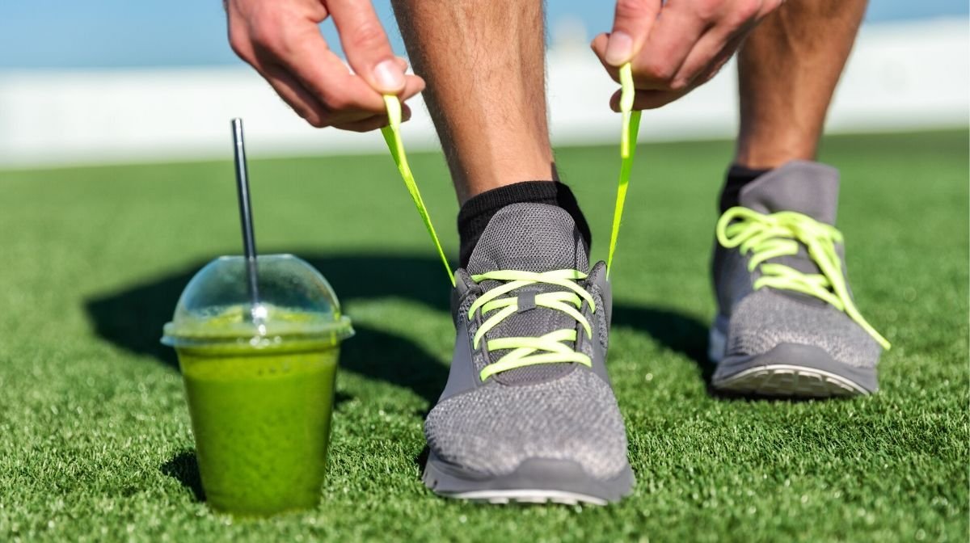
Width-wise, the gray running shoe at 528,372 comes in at 9 centimetres.
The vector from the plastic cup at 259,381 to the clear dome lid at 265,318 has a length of 3 centimetres.
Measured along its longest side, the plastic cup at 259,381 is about 13 centimetres.
